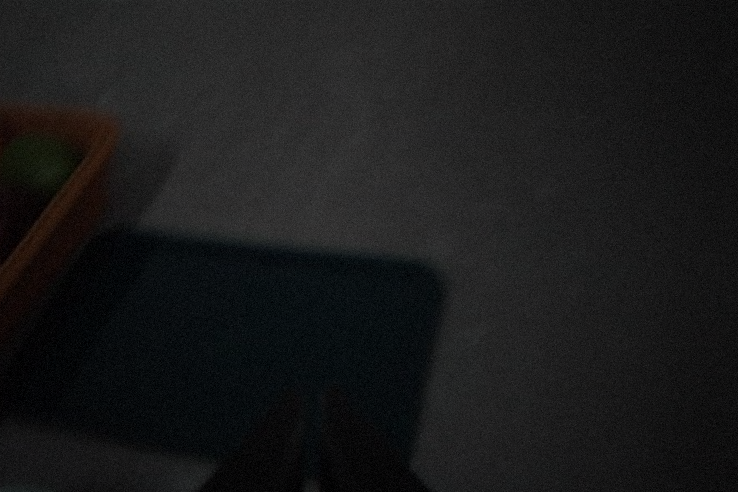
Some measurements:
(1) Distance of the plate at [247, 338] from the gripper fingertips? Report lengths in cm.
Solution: Approx. 36.2 centimetres
